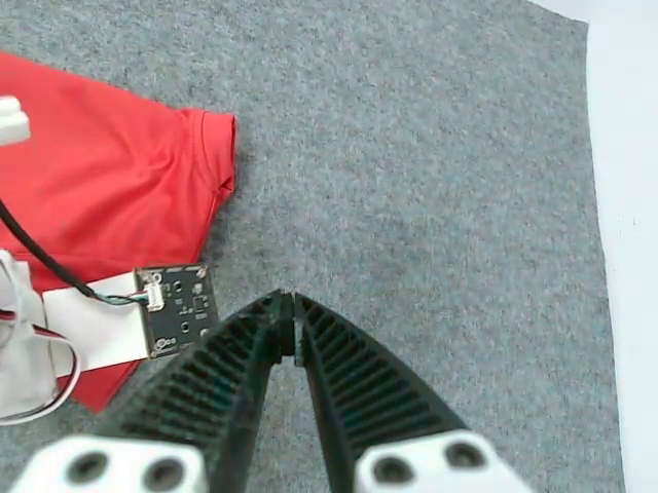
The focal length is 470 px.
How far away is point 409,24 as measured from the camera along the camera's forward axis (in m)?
0.469

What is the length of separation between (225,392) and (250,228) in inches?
10.45

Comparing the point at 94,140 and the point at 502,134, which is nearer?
the point at 94,140

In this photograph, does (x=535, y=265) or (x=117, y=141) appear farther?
(x=535, y=265)

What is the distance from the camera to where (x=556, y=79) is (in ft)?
1.781

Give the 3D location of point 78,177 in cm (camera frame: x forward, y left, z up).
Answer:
(30.9, 16.1, 4.2)

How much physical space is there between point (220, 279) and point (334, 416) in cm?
26.0

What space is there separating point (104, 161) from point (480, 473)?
0.309 metres

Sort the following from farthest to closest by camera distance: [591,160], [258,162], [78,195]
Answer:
[591,160] > [258,162] > [78,195]

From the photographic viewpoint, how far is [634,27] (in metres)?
0.521

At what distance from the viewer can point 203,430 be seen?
0.278 feet

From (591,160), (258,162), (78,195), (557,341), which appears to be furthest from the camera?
(591,160)

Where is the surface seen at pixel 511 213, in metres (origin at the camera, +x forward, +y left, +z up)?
(0.468, -0.188, 0.027)

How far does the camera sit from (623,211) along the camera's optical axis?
49.9 cm

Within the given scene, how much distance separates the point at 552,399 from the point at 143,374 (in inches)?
14.24

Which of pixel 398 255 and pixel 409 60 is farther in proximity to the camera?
pixel 409 60

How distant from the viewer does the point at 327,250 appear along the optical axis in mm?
377

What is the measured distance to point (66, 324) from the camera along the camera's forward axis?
0.195m

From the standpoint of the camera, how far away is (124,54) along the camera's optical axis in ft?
1.132

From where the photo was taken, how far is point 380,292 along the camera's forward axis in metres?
0.389

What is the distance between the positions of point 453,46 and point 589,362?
34.7 centimetres

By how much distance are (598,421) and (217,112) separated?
0.454 metres

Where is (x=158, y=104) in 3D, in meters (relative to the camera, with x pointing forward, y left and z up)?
(0.327, 0.114, 0.095)
